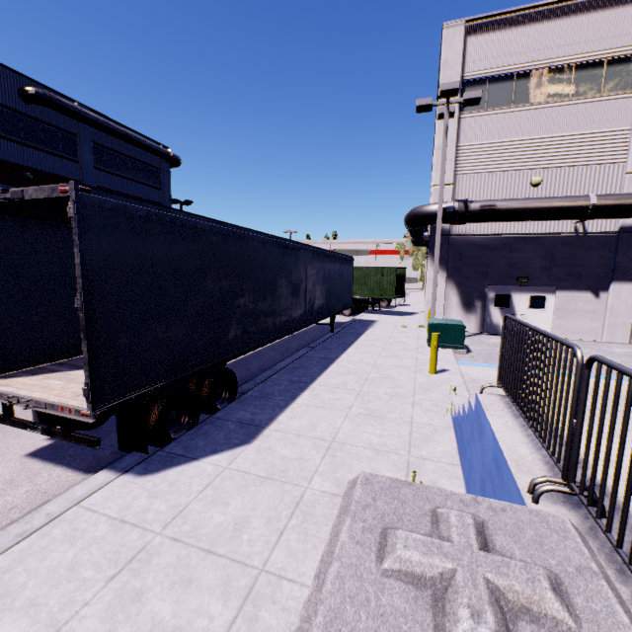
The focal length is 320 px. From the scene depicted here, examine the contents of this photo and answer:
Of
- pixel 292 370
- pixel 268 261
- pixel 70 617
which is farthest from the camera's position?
pixel 292 370

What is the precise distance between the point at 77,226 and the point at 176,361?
2.45 meters

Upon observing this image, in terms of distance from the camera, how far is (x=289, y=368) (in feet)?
30.8

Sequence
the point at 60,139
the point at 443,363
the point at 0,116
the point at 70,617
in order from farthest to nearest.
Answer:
the point at 60,139 → the point at 0,116 → the point at 443,363 → the point at 70,617

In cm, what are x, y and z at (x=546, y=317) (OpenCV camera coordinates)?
(1146, 7, 1571)

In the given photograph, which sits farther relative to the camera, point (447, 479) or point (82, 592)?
point (447, 479)

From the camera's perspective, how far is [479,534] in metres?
1.18

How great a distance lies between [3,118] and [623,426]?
99.1 ft

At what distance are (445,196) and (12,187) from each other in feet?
86.0

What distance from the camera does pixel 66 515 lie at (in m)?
3.64

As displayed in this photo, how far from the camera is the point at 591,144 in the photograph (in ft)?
46.9

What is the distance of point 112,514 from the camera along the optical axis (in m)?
3.67

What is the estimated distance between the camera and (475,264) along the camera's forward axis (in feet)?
53.7

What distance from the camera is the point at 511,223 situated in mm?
15648

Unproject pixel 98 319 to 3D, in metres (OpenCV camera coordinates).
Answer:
(-2.71, 0.04, 3.93)

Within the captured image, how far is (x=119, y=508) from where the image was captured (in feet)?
12.4

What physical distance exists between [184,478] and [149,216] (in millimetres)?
3711

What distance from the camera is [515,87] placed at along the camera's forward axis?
15023mm

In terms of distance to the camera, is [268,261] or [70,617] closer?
[70,617]

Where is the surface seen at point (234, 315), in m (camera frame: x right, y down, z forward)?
(-1.75, -0.01, 6.80)

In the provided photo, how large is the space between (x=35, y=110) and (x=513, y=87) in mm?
28708

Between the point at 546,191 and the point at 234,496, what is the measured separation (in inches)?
718

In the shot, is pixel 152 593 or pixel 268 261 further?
pixel 268 261
